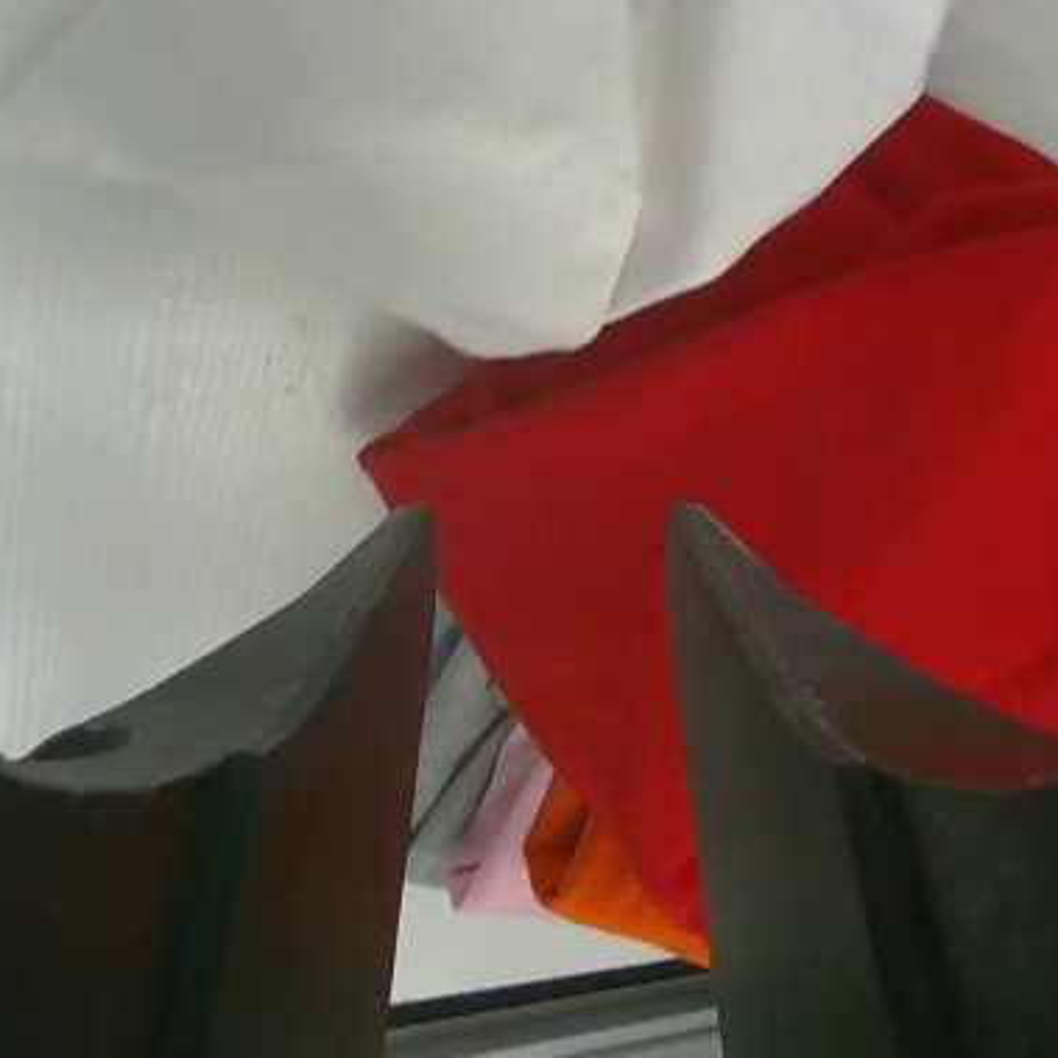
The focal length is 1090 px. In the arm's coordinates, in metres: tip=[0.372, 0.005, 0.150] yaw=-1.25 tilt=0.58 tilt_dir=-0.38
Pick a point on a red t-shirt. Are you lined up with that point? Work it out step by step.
Red t-shirt: at (917, 445)
Going straight down, the gripper lands at: (388, 323)
Offset right in the picture ≈ 0.099 m
Offset up in the picture ≈ -0.026 m
Picture right, in the arm's axes = (cos(yaw), sin(yaw)) = (cos(-1.25), sin(-1.25)) = (0.315, -0.949)
Picture up, in the arm's axes = (-sin(yaw), cos(yaw)) = (0.949, 0.315)
Move = offset right · picture right + offset up · picture up = 0.099 · (0.315, -0.949) + (-0.026) · (0.949, 0.315) = (0.007, -0.102) m
New position = tip + move = (0.372, 0.005) + (0.007, -0.102) = (0.379, -0.097) m
Distance to move = √(0.007² + (-0.102)²) = 0.102 m
Lined up (within 0.02 m)? 0.102 ≥ 0.02, so no
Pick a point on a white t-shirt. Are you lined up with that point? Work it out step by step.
White t-shirt: at (219, 82)
Going straight down, the gripper lands at: (388, 323)
Offset right in the picture ≈ -0.024 m
Offset up in the picture ≈ 0.045 m
Picture right, in the arm's axes = (cos(yaw), sin(yaw)) = (cos(-1.25), sin(-1.25)) = (0.315, -0.949)
Picture up, in the arm's axes = (-sin(yaw), cos(yaw)) = (0.949, 0.315)
Move = offset right · picture right + offset up · picture up = -0.024 · (0.315, -0.949) + 0.045 · (0.949, 0.315) = (0.035, 0.037) m
New position = tip + move = (0.372, 0.005) + (0.035, 0.037) = (0.407, 0.042) m
Distance to move = √(0.035² + 0.037²) = 0.051 m
Lined up (within 0.02 m)? 0.051 ≥ 0.02, so no
